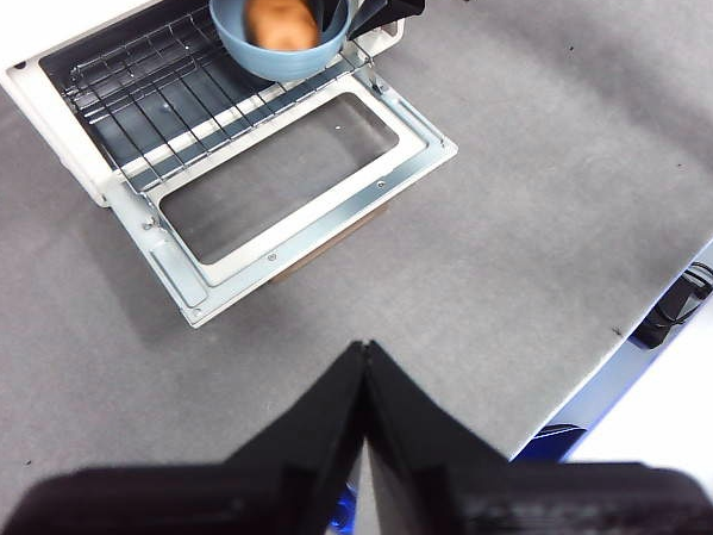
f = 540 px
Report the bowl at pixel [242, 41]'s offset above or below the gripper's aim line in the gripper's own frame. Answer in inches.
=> up 3.0 inches
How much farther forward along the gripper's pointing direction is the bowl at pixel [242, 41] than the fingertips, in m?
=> 0.398 meters
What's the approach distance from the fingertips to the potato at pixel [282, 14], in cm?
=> 40.4 centimeters
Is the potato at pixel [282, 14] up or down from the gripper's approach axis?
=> up
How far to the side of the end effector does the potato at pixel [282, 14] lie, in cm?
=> left 7.1 centimeters
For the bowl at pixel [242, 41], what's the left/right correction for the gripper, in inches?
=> left 4.2 inches
